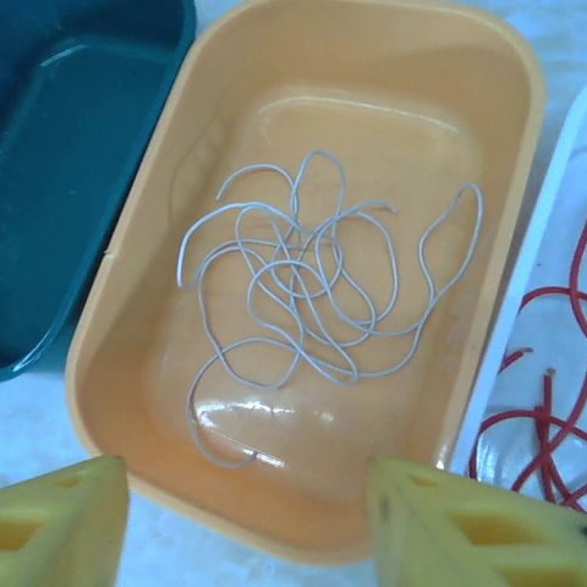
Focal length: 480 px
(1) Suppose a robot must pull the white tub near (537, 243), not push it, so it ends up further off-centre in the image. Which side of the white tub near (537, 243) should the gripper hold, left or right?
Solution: right
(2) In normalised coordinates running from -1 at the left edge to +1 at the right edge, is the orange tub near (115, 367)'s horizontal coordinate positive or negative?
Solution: negative
